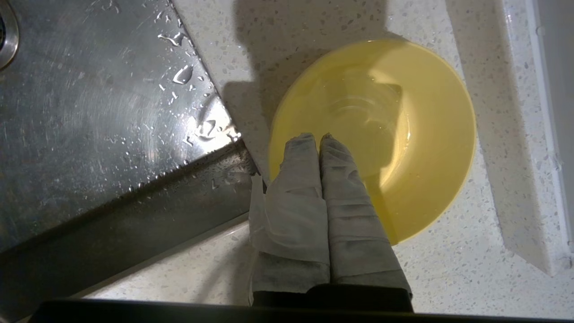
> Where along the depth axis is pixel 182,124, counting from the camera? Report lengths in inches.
15.6
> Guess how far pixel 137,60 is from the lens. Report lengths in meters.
0.373
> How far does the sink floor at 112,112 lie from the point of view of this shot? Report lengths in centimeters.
38.6
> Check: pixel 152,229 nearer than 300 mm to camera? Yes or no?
no
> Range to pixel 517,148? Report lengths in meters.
0.188
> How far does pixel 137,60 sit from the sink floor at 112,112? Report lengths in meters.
0.079
